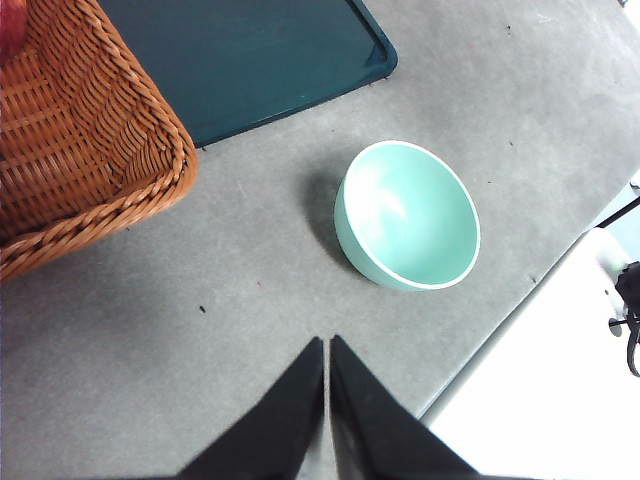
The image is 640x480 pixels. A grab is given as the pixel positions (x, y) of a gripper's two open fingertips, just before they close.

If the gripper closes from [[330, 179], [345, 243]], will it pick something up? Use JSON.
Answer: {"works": false, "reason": "too_narrow"}

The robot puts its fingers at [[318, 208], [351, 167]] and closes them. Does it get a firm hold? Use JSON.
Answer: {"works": false, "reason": "finger_hits_object"}

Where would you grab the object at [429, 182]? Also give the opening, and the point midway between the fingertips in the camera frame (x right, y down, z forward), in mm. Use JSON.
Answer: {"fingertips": [[359, 137], [378, 194]], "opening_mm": 54, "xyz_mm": [34, -62, 378]}

